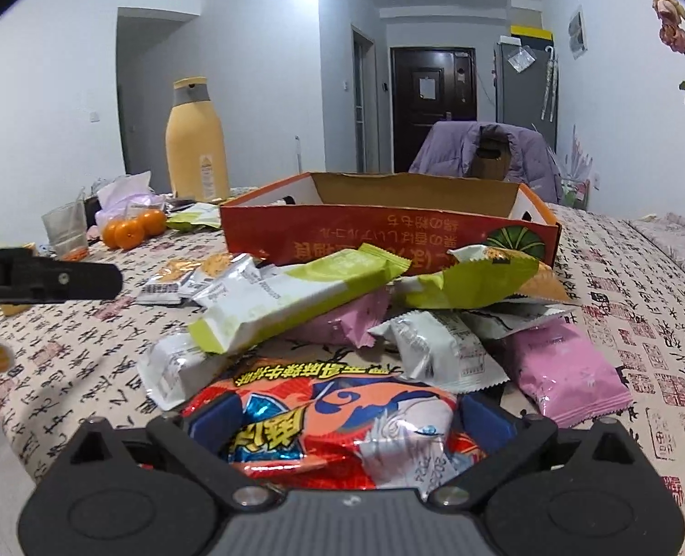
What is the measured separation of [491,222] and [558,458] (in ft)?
0.720

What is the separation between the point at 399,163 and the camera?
471.5cm

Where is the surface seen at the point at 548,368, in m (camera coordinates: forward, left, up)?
(0.158, -0.113, -0.047)

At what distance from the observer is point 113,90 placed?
6.522 feet

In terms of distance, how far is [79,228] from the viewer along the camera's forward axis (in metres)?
0.458

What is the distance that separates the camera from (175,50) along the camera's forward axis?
2.790 m

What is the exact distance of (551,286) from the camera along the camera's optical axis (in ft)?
0.626

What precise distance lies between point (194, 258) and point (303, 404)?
34.7 centimetres

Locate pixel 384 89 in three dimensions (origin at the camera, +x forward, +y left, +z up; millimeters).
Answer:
(4113, -538, 2578)

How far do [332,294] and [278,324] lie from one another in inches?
1.56

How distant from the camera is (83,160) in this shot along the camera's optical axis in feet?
6.323

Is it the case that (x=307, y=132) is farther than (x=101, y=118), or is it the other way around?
(x=307, y=132)

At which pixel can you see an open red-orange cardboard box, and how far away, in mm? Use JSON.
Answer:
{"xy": [388, 233], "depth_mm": 291}

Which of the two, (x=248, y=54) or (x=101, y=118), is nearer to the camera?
(x=101, y=118)

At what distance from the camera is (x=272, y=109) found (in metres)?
2.778

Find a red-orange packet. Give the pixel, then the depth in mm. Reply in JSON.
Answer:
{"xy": [342, 425], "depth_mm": 107}

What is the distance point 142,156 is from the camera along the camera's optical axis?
3.506m

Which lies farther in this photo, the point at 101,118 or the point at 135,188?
the point at 101,118

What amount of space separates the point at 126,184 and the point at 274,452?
0.675 metres
